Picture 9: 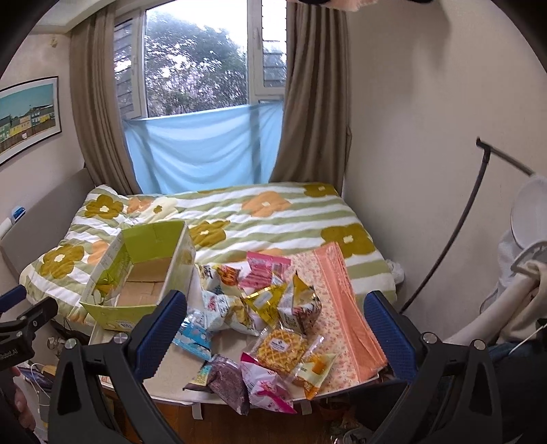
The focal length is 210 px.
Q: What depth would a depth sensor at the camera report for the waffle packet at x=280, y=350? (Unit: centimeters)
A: From where the picture was taken, the waffle packet at x=280, y=350 is about 32.8 cm away.
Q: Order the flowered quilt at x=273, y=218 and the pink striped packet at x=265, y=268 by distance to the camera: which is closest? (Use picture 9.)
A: Between the flowered quilt at x=273, y=218 and the pink striped packet at x=265, y=268, the lens is nearest to the pink striped packet.
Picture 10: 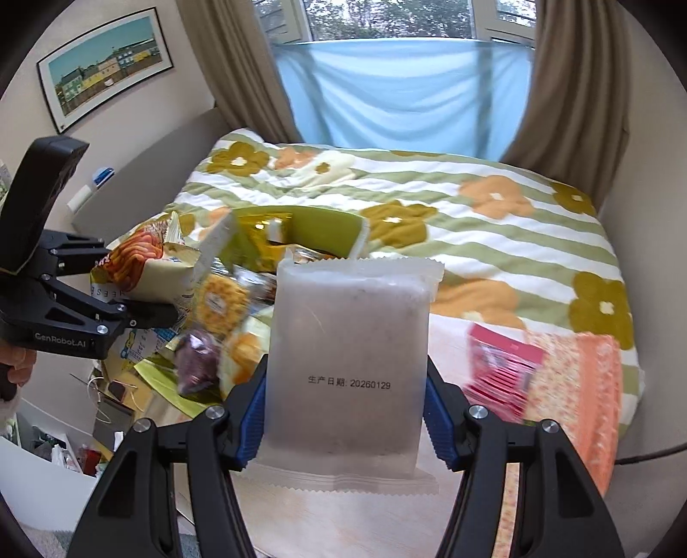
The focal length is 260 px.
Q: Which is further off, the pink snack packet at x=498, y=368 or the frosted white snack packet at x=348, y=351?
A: Of the pair the pink snack packet at x=498, y=368 and the frosted white snack packet at x=348, y=351, the one farther out is the pink snack packet.
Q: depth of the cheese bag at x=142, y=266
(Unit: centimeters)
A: The range from the camera to the cheese bag at x=142, y=266 is 13.5 cm.
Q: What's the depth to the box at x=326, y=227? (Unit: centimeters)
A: From the viewpoint of this photo, the box at x=326, y=227 is 37.3 cm away.
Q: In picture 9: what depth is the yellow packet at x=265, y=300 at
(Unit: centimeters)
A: From the lens, the yellow packet at x=265, y=300 is about 41.4 cm away.
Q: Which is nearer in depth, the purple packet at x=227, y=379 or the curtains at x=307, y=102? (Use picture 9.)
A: Looking at the purple packet at x=227, y=379 and the curtains at x=307, y=102, the camera sits closer to the purple packet.
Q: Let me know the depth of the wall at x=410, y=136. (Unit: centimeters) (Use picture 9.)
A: Looking through the camera, the wall at x=410, y=136 is about 81.5 cm away.
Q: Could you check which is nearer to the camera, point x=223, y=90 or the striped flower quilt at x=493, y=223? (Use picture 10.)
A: Between point x=223, y=90 and the striped flower quilt at x=493, y=223, the one closer to the camera is the striped flower quilt at x=493, y=223.
